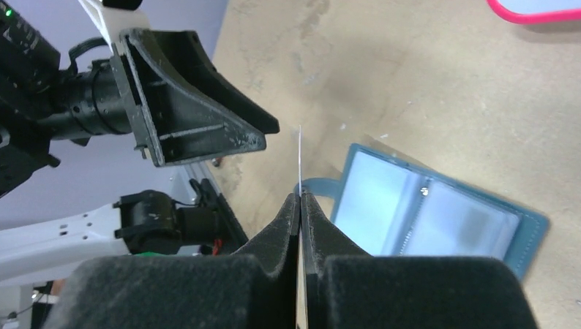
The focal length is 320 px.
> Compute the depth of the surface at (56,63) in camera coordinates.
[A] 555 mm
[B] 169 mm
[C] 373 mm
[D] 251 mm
D
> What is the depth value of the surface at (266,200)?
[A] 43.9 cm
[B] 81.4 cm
A
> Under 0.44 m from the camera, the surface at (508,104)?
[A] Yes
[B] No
A
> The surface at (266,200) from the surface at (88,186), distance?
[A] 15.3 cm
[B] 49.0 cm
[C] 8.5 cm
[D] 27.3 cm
B
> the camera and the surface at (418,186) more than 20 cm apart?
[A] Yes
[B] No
A
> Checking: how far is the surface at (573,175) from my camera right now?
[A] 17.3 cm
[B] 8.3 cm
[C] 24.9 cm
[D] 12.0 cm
A
